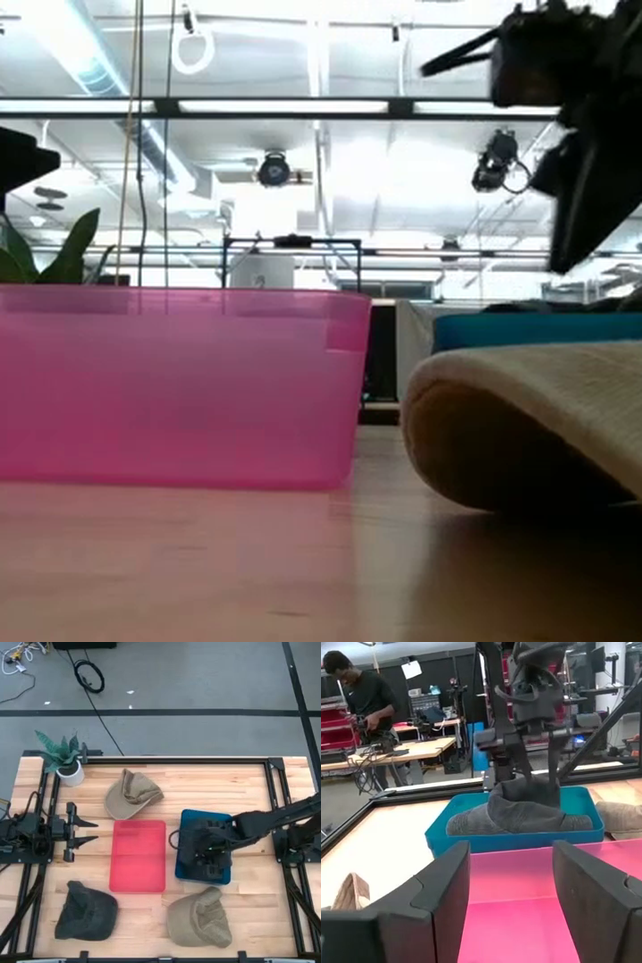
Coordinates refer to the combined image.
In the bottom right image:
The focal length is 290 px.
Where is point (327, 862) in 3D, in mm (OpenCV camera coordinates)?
(-292, 115, 550)

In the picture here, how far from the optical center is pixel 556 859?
99 mm

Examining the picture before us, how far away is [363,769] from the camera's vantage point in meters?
2.221

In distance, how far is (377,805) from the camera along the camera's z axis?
2.706 ft

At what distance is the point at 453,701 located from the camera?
475.3cm

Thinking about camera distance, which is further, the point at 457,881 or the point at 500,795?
the point at 500,795

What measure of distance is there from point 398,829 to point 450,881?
0.605 meters

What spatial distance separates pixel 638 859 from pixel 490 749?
0.253 metres

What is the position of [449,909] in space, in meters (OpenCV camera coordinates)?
(-0.008, 0.027, 0.073)

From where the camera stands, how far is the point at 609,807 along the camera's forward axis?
0.490 metres

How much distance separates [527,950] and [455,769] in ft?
8.842

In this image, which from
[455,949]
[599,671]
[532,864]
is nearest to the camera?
[455,949]

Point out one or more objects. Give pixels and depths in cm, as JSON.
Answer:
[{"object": "grey hat", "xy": [520, 809], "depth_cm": 43.3}]

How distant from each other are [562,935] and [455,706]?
4635 mm

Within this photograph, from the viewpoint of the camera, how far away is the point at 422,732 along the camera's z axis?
344.1 cm

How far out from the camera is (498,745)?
1.427 ft

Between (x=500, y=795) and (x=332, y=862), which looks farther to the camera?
(x=332, y=862)

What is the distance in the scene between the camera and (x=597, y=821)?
41.9 cm
